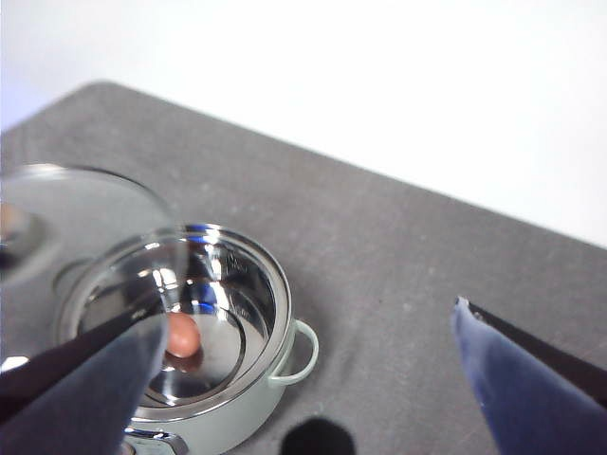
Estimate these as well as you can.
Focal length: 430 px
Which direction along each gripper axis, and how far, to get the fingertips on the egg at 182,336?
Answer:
The egg at 182,336 is 139 millimetres left, 209 millimetres down and 278 millimetres forward.
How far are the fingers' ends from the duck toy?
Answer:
I can't find the duck toy in this picture.
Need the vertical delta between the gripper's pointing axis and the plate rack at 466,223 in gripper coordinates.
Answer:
No plate rack in view, so I can't say.
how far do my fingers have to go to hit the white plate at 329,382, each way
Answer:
I can't find the white plate in this picture.
